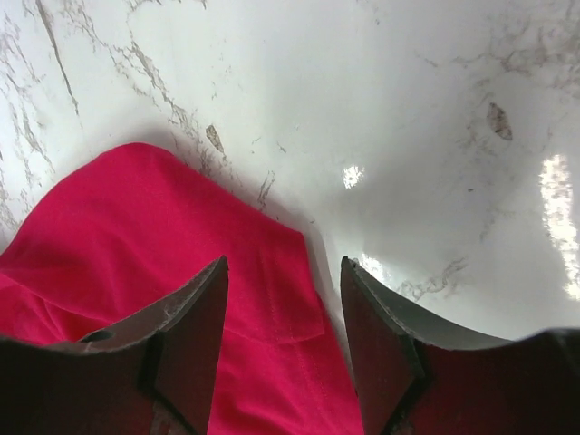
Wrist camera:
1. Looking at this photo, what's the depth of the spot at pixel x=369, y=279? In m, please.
Its depth is about 0.116 m.
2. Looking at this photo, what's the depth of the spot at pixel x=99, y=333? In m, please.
Its depth is about 0.077 m.
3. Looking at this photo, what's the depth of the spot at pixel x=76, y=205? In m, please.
Its depth is about 0.238 m.
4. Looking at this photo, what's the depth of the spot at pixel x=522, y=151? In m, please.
Its depth is about 0.120 m.
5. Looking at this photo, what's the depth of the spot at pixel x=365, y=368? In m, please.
Its depth is about 0.103 m.
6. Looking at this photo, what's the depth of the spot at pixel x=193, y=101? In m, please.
Its depth is about 0.184 m.
